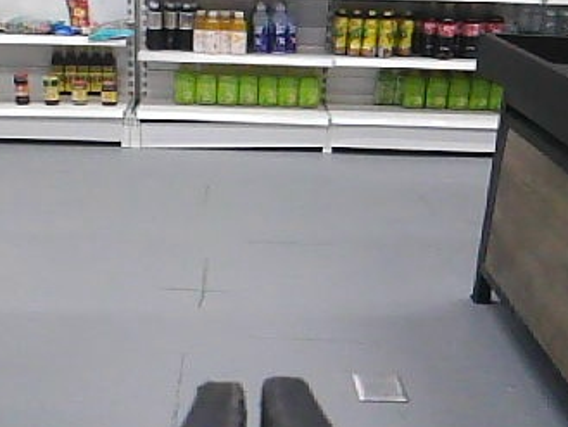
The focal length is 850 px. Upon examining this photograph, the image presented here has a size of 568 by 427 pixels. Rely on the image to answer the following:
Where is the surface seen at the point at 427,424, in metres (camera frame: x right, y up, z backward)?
(0.315, -0.467, -1.908)

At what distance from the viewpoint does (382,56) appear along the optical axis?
4057mm

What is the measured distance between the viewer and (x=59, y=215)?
3.071 m

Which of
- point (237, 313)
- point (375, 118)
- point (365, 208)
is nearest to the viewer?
point (237, 313)

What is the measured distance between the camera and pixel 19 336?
2.191 m

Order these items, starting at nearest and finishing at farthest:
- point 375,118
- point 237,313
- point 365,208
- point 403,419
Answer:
point 403,419
point 237,313
point 365,208
point 375,118

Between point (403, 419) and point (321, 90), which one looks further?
point (321, 90)

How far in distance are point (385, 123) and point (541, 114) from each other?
2.172 m

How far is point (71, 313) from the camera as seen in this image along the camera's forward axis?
2327 millimetres

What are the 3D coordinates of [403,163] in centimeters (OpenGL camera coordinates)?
(54.3, 22.9, -396.1)

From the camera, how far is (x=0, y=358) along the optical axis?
6.794ft

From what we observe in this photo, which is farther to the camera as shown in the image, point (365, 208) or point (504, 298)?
point (365, 208)

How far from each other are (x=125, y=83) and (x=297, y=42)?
87.7cm

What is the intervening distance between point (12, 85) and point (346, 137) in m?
1.634

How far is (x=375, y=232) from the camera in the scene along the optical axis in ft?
10.059

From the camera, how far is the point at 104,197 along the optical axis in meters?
3.285

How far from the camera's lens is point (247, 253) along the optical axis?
2825 millimetres

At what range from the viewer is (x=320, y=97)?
419.3 cm

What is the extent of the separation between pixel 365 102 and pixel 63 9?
1.554m

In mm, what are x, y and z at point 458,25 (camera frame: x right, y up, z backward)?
(808, 877, -4064)

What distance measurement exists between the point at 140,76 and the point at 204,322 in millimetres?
2142

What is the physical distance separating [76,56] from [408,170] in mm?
1688

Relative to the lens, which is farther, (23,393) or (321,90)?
(321,90)
